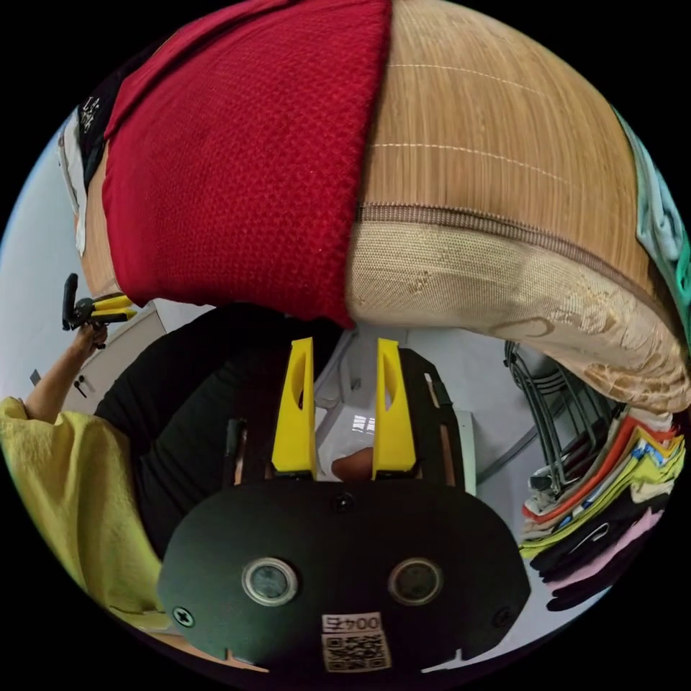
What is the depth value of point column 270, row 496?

0.045 m.

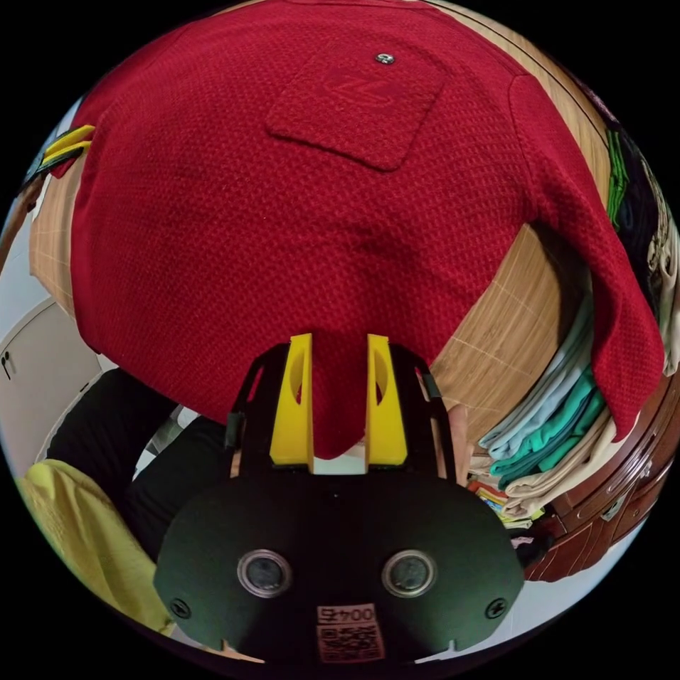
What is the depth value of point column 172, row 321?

0.161 m.

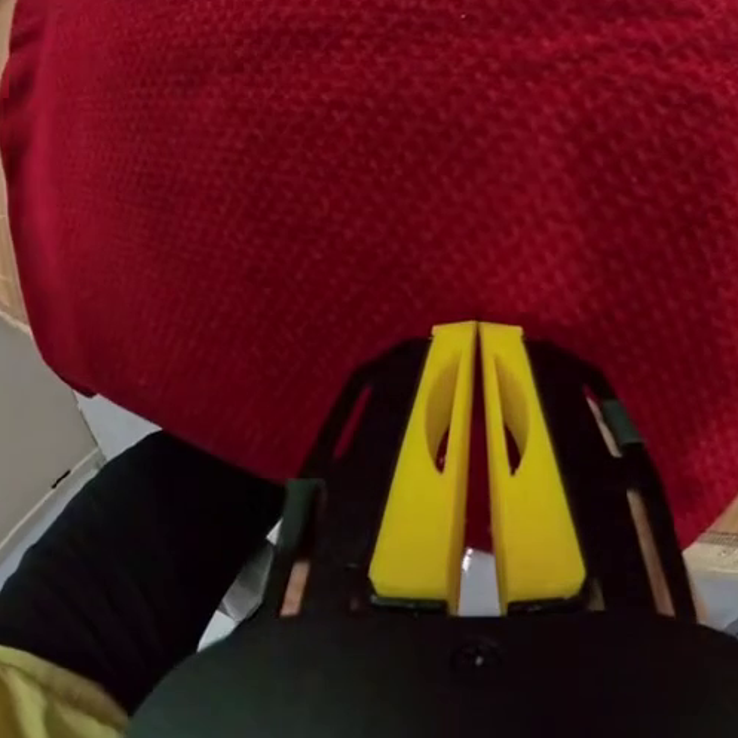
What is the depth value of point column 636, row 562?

0.055 m.

